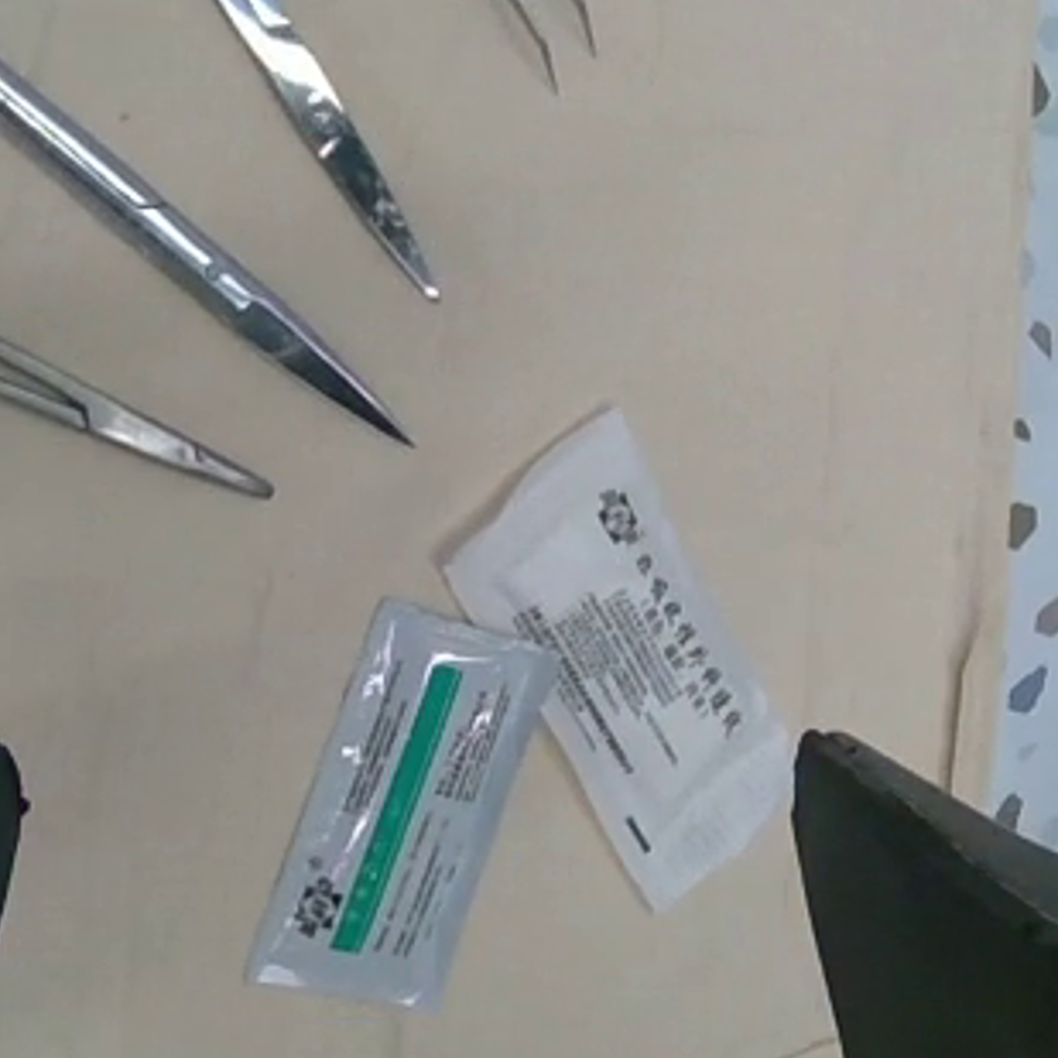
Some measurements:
Prompt: Depth-wise, which is further back, the green-printed packet or the scissors at x=35, y=385?
Response: the green-printed packet

Prompt: how long the green-printed packet is? Roughly is fine.
Response: 4 inches

